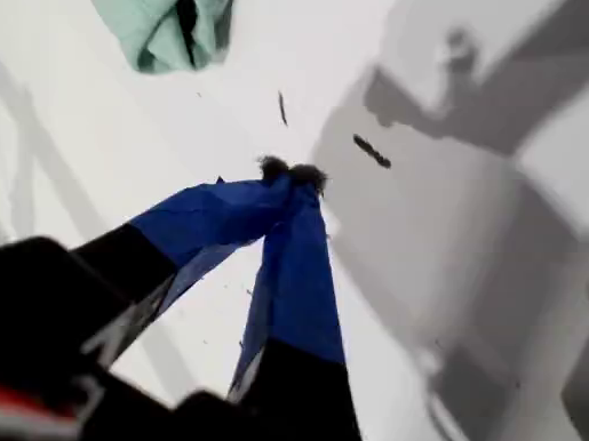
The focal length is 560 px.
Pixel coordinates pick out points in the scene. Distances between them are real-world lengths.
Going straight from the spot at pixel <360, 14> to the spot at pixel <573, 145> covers 7.3 cm.
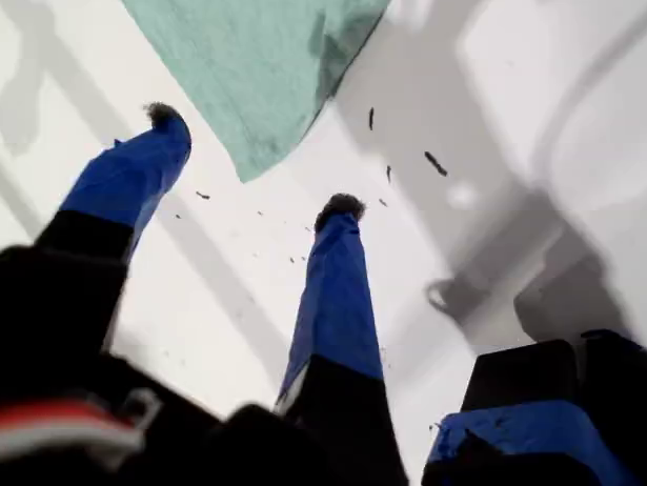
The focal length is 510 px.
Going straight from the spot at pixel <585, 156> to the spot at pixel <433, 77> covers 7.4 cm.
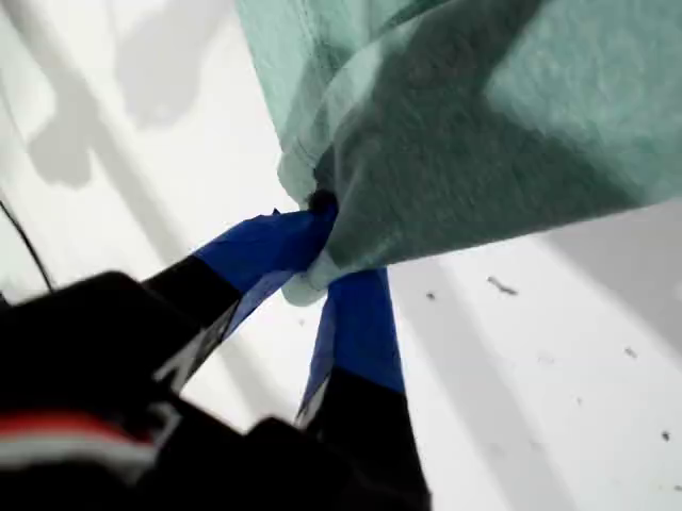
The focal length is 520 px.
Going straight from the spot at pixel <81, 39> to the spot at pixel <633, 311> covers 26.4 cm.
